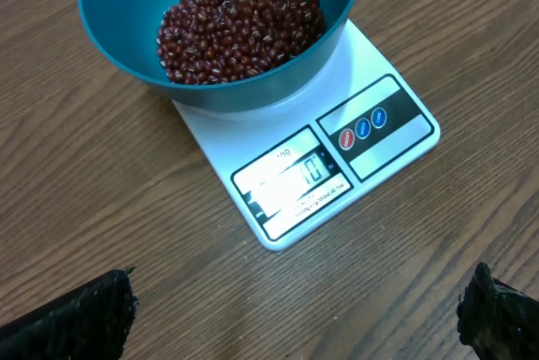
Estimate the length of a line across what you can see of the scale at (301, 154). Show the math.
True size: about 15.3 cm
Opposite edges: (222, 181), (395, 69)
Size in pixels = sqrt((395 - 222)^2 + (181 - 69)^2) = 206 px
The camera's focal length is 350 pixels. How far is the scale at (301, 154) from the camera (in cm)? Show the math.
Distance = focal length * true size / size in pixels = 350 * 15.3 / 206 = 26.0 cm
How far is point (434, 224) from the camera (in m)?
0.24
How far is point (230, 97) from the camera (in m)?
0.19
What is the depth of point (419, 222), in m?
0.25
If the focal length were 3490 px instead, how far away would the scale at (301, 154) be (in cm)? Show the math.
Distance = focal length * true size / size in pixels = 3490 * 15.3 / 206 = 259.2 cm
